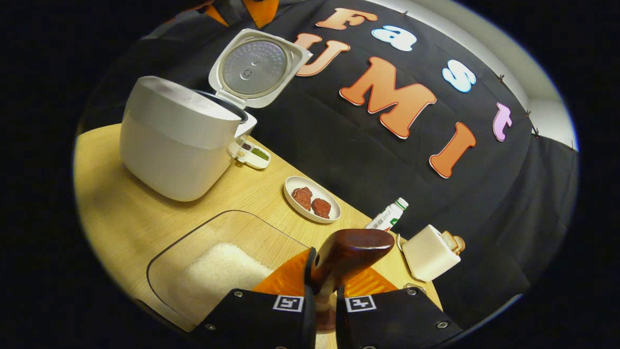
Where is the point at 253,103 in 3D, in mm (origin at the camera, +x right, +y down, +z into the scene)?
(-146, -205, 387)

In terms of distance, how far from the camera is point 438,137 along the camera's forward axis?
2.004 feet

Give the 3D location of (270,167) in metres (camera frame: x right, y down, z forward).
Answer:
(-0.141, -0.029, 0.605)

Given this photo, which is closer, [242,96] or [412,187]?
[242,96]

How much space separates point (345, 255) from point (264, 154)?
23.05 inches

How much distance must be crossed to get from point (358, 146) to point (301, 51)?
0.508 m

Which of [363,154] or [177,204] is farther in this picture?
[363,154]

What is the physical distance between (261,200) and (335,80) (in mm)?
629

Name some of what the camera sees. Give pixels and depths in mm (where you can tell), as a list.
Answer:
- white rice cooker [173, 140]
- clear tray [194, 246]
- wooden spoon [348, 254]: 62 mm
- small bottle [388, 216]: 413 mm
- toaster [430, 254]: 379 mm
- oval plate [312, 199]: 541 mm

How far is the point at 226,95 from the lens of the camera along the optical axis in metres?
0.379

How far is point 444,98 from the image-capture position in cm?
53.7

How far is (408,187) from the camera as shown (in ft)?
2.363

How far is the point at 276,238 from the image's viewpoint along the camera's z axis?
0.317m

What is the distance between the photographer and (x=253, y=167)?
1.751 ft

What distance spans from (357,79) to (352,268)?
0.772m

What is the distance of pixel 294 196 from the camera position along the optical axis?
49.1 centimetres

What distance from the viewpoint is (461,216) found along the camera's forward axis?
2.227 feet
